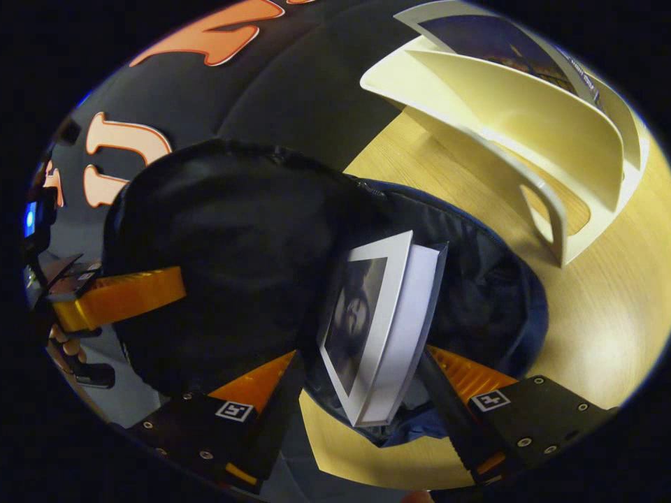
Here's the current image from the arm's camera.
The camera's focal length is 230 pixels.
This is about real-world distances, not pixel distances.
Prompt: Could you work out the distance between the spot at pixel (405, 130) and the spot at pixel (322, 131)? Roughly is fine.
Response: 16 cm

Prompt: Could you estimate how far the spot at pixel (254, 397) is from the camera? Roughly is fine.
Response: 8 cm

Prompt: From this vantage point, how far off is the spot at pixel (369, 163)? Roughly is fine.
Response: 44 cm

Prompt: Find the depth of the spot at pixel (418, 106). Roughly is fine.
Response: 12 cm

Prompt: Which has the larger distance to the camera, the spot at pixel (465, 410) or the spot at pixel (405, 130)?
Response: the spot at pixel (405, 130)

